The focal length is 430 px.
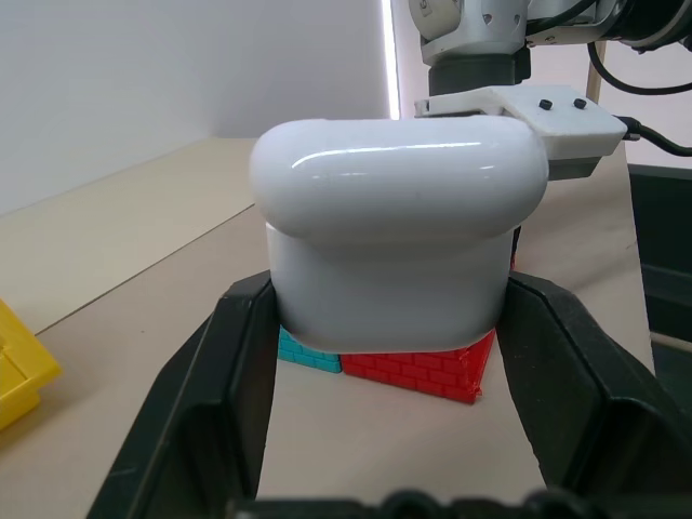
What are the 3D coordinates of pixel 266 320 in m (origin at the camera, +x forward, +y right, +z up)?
(0.084, -0.016, -0.012)

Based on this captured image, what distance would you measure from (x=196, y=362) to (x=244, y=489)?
2.3 centimetres

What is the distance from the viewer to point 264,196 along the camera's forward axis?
72 mm

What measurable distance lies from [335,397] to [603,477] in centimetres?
16.1

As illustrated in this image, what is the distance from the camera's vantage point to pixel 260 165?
0.07 m

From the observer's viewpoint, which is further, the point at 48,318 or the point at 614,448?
the point at 48,318

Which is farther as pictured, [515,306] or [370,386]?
[370,386]

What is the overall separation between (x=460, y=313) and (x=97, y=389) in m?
0.24

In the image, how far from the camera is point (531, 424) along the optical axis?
0.08 meters

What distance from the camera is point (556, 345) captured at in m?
0.07

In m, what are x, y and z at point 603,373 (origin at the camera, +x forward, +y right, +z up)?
(0.061, 0.038, -0.016)

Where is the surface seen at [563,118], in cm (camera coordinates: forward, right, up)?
(18.0, 9.4, 6.2)

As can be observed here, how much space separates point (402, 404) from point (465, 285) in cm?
13.6

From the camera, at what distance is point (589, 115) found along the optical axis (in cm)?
18.5

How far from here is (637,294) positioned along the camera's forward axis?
0.835ft

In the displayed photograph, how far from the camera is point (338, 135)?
0.07 m

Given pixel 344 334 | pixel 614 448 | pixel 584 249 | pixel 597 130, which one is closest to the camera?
pixel 614 448

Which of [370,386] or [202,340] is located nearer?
[202,340]

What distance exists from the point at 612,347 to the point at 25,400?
273 mm

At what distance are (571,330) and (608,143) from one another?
15.0 centimetres

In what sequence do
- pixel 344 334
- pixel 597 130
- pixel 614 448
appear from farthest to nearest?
pixel 597 130
pixel 344 334
pixel 614 448

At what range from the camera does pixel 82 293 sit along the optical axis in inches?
14.11

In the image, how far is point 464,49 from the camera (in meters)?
0.23
